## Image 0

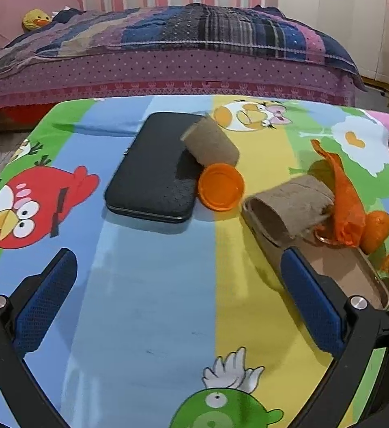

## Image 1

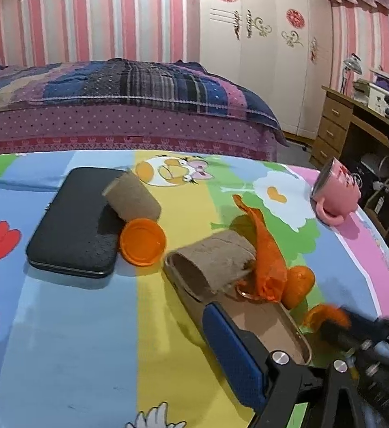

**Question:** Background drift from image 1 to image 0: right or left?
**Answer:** right

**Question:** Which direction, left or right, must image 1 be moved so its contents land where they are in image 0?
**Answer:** right

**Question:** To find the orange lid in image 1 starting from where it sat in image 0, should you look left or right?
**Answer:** left

